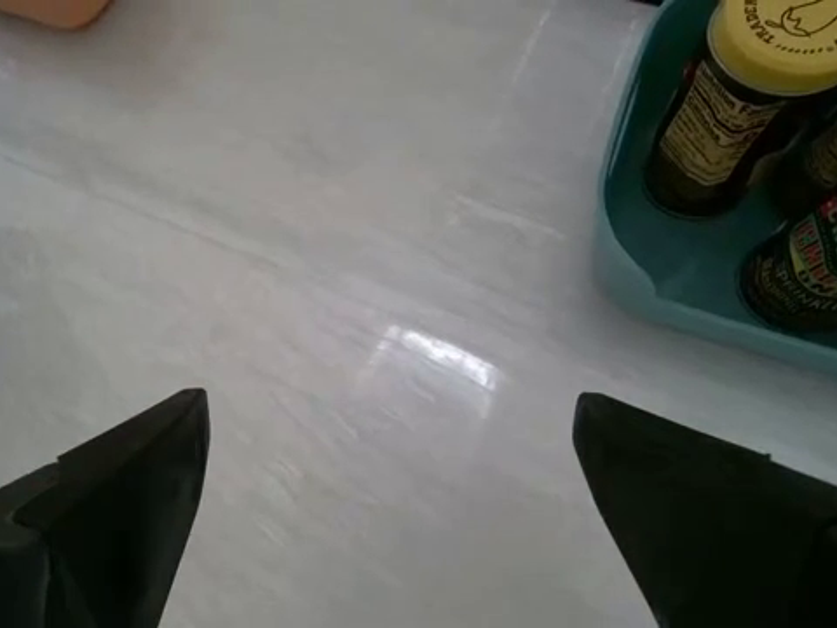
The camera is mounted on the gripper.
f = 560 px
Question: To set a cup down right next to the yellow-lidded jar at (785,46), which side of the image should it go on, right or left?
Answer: right

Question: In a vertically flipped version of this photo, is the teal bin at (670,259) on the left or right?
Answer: right

